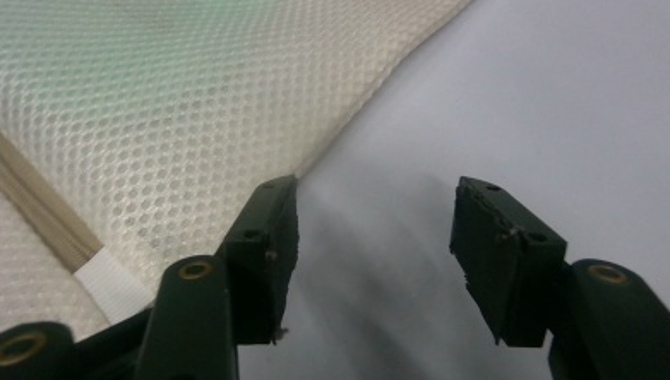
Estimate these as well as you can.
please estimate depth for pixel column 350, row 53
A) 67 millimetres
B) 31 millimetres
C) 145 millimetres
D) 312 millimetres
C
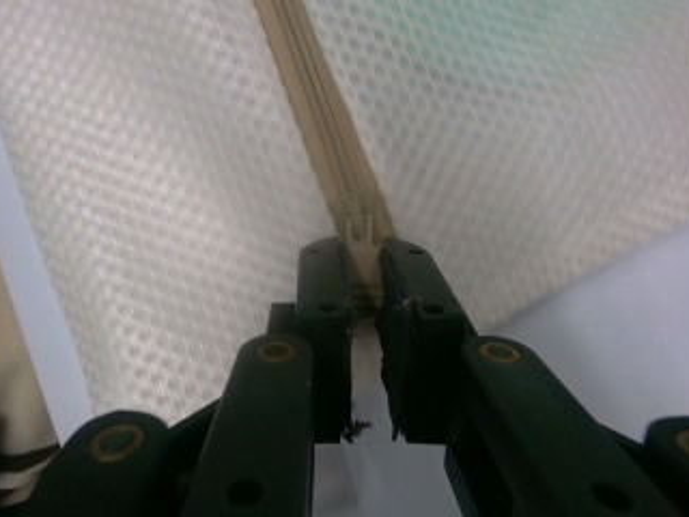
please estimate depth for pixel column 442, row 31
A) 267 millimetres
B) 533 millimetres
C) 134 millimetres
C
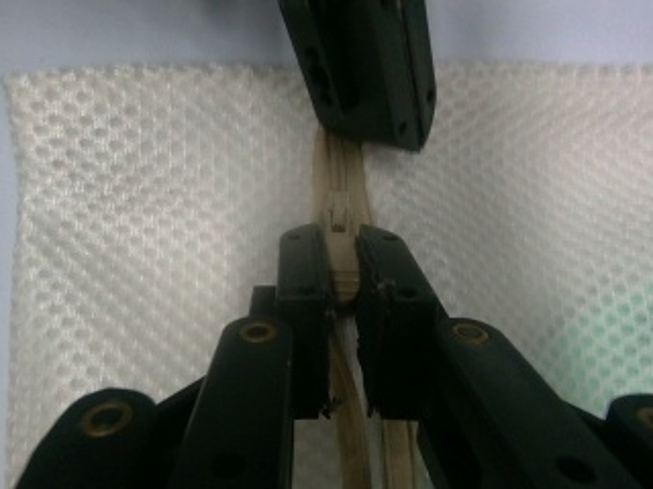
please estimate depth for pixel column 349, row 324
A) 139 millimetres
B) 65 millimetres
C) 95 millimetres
C
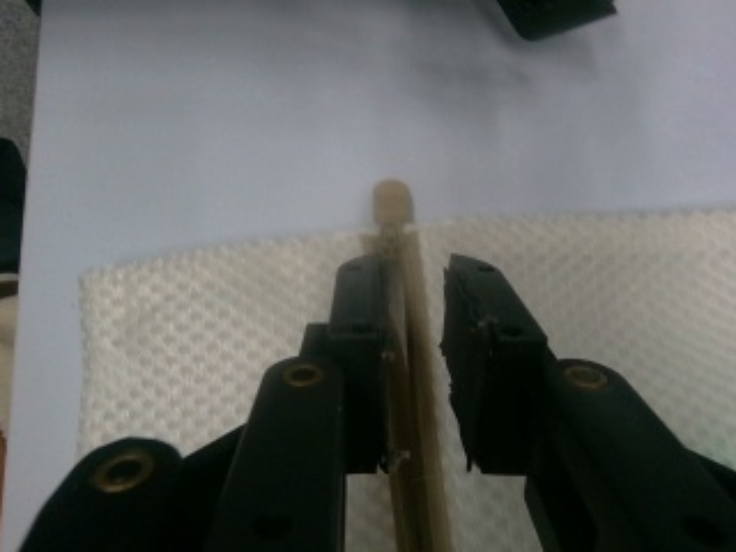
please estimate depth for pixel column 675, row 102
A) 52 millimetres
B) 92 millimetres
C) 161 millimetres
C
